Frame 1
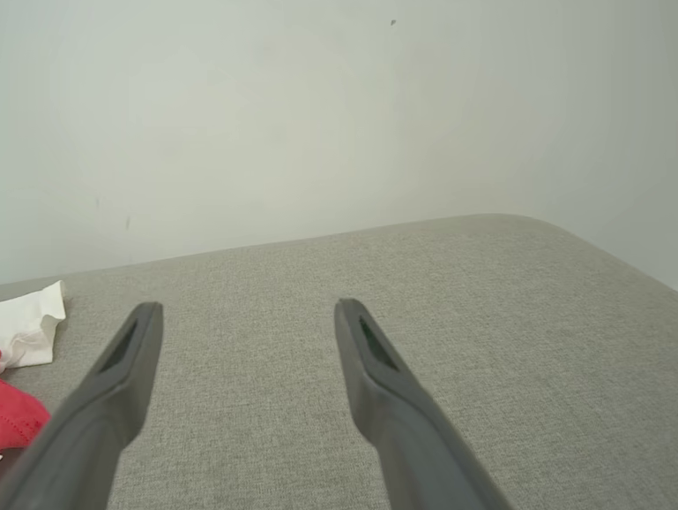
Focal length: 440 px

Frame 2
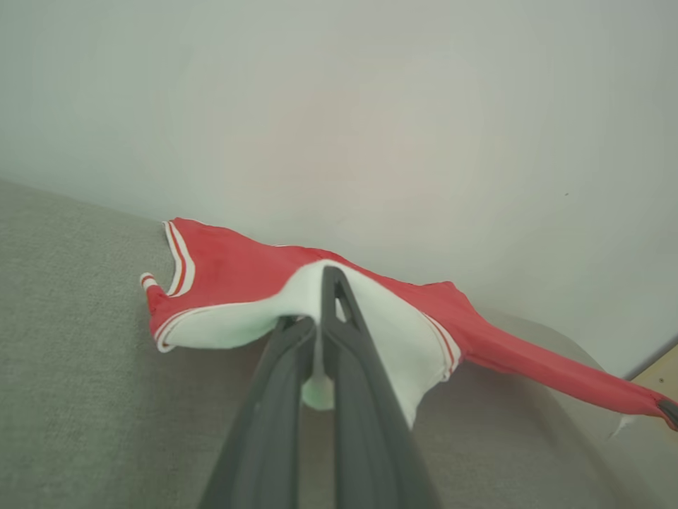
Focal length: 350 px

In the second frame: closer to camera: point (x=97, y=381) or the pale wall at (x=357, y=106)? point (x=97, y=381)
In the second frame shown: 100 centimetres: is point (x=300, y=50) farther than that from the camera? Nope.
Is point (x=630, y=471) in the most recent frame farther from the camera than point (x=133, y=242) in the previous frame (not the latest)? Nope.
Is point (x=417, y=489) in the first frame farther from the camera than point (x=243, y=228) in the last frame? Nope.
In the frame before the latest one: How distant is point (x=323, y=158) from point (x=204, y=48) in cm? 20.1
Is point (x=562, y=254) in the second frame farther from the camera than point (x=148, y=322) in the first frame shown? Yep.
